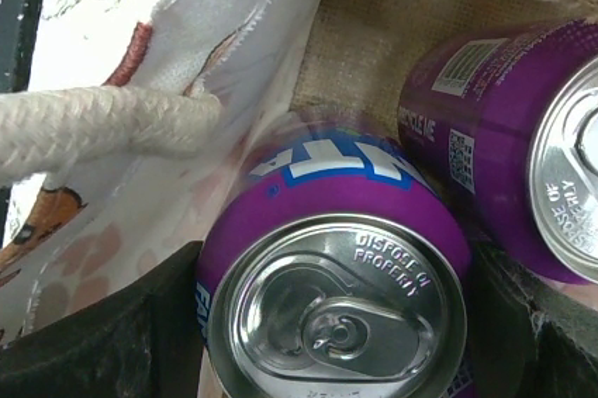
Q: Work out how far the bag seen at (x=339, y=18) is from the camera's viewpoint.
A: Approximately 20.9cm.
Q: Hey, is the purple Fanta can seen at (x=332, y=263) within 6cm of your fingertips right now?
A: Yes.
